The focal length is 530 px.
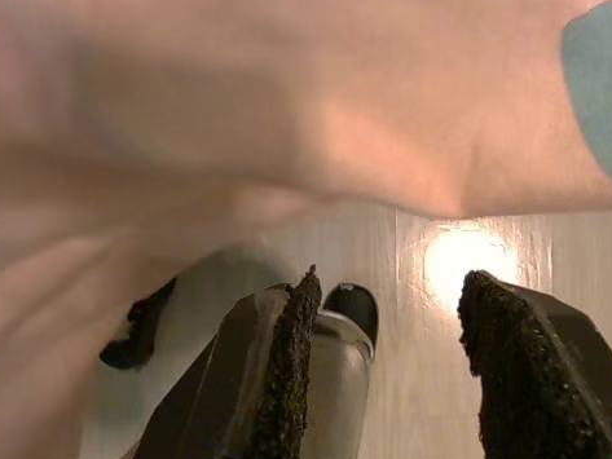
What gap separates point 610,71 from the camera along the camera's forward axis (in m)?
0.13

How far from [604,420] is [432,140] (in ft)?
0.31

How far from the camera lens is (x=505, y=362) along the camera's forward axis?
0.08 metres

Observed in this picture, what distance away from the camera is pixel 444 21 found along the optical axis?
127 millimetres

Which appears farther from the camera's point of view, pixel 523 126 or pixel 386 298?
pixel 386 298

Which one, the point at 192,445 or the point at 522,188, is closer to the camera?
the point at 192,445

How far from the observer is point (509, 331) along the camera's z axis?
0.08 m

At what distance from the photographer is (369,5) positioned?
4.87 inches

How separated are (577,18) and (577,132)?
28 millimetres

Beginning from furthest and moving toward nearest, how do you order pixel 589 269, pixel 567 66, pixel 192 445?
pixel 589 269 → pixel 567 66 → pixel 192 445

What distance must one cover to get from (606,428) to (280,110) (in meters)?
0.10

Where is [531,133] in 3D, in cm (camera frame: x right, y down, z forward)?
(6.0, -2.5, 13.8)

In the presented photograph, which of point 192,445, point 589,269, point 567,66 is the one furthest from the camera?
point 589,269

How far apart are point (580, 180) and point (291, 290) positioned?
0.10 m

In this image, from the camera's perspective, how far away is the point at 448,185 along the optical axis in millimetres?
147

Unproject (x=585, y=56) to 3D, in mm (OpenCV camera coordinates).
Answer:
(70, -43, 129)

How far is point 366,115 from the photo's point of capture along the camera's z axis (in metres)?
0.14

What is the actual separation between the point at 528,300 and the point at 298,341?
38 mm

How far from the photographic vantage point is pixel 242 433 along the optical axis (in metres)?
0.06

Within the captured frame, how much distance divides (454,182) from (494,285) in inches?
2.26

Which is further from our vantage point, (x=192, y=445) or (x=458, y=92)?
(x=458, y=92)

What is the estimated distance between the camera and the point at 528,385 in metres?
0.07

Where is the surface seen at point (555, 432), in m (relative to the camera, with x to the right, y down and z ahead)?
(0.032, 0.026, 0.064)
